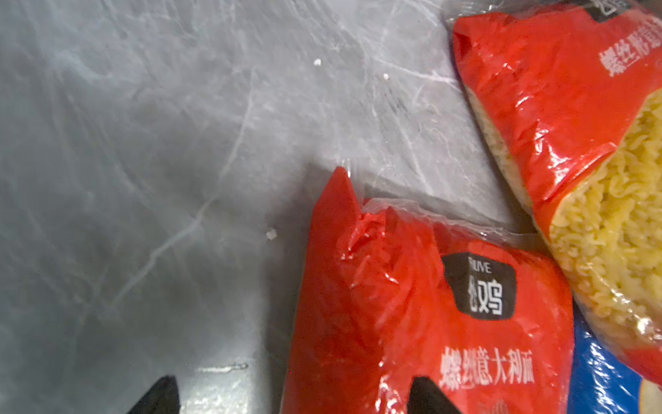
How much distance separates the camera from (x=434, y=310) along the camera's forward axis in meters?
0.127

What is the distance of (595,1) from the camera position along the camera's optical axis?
0.194 m

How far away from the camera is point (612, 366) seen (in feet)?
0.676

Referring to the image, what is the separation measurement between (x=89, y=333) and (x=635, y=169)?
261 millimetres

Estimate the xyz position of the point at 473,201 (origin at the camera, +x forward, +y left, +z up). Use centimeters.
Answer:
(20.3, -8.2, 0.3)

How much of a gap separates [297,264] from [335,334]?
0.035 metres

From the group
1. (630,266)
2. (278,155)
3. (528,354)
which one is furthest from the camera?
(630,266)

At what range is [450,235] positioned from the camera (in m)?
0.152

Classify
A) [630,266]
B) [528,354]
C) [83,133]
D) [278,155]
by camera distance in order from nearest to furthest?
[83,133] → [278,155] → [528,354] → [630,266]

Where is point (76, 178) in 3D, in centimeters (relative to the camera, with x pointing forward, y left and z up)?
(9.6, 8.0, 0.8)

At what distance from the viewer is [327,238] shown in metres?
0.121

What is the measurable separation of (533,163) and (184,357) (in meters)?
0.189

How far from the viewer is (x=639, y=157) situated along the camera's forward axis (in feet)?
0.633

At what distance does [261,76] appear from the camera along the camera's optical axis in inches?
5.14

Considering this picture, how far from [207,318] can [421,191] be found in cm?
12.0

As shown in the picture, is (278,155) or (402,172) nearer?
(278,155)

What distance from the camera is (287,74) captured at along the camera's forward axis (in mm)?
137

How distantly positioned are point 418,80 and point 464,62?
0.095ft

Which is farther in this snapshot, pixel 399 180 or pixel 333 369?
pixel 399 180

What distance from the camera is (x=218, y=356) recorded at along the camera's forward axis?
4.72 inches

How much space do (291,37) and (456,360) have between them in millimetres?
137

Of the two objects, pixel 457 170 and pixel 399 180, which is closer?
pixel 399 180

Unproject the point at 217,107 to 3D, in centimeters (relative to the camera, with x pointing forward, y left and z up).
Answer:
(12.0, 4.4, 3.5)
